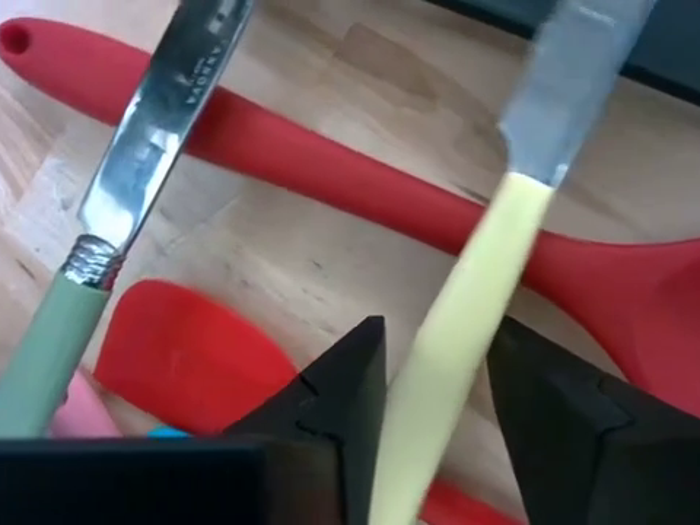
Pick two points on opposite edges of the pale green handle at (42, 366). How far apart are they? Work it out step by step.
True size ≈ 1.3 cm
Edge pixels: (15, 352), (68, 379)
Size in the image = √((68 - 15)² + (379 - 352)²) = 59 px
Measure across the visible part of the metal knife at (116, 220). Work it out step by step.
True size ≈ 1.5 cm
Edge pixels: (81, 203), (137, 231)
Size in the image = √((137 - 81)² + (231 - 203)²) = 63 px
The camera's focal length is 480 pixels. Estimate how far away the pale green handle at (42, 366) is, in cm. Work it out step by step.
Depth = focal length × true size / size in the image = 480 × 1.3 / 59 = 10.6 cm
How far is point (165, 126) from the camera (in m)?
0.10
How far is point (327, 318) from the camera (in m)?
0.12
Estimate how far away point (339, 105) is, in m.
0.12
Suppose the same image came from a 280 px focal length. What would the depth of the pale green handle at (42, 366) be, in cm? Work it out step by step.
Depth = focal length × true size / size in the image = 280 × 1.3 / 59 = 6.2 cm
